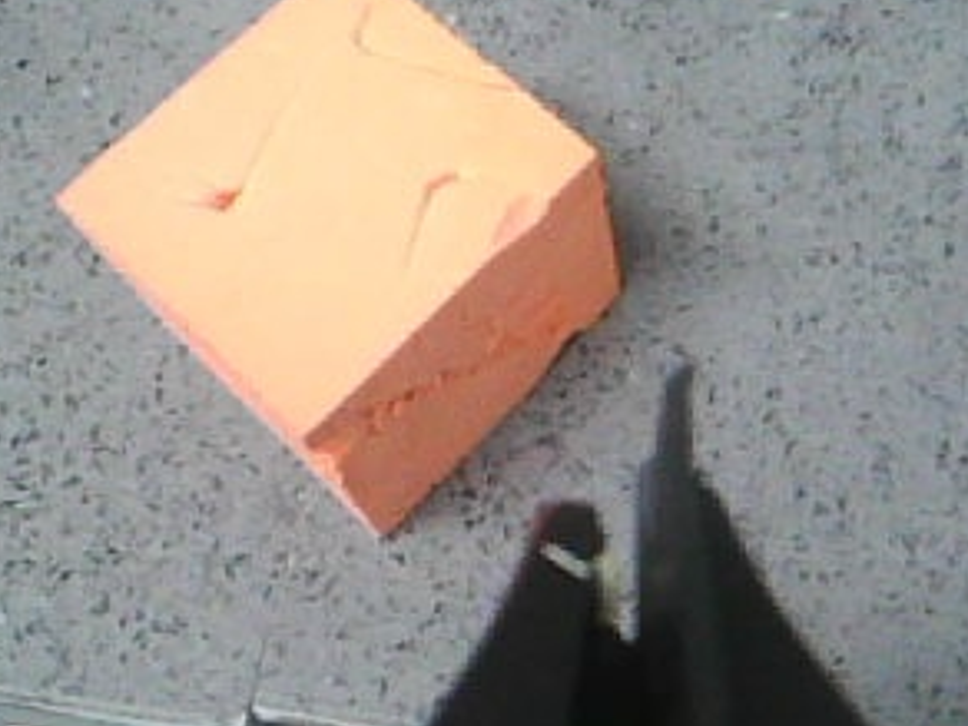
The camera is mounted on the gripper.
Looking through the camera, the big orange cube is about 0.25 m away.
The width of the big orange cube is 0.08 m.
